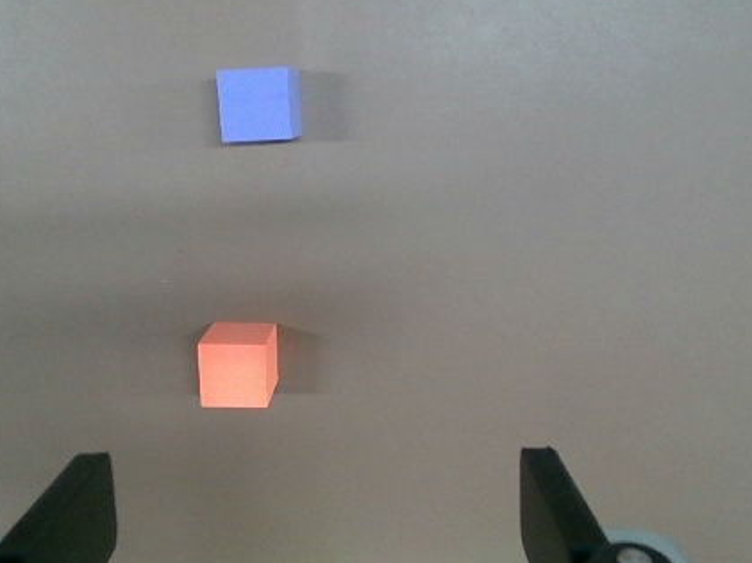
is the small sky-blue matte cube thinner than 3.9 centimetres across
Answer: No
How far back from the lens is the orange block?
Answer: Roughly 61.8 centimetres
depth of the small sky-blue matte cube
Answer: Roughly 57.4 centimetres
